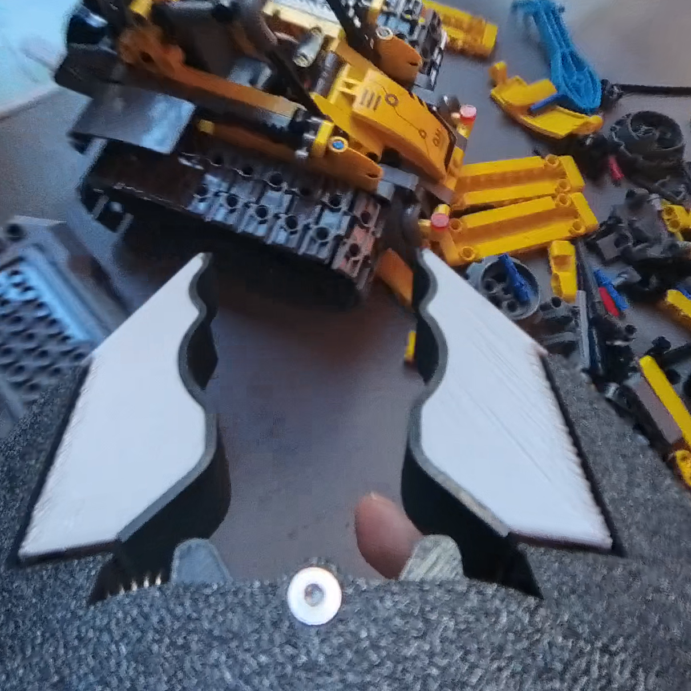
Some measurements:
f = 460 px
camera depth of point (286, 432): 0.198 m
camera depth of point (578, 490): 0.073 m
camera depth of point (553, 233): 0.239 m
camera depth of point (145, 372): 0.087 m
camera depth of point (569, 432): 0.082 m
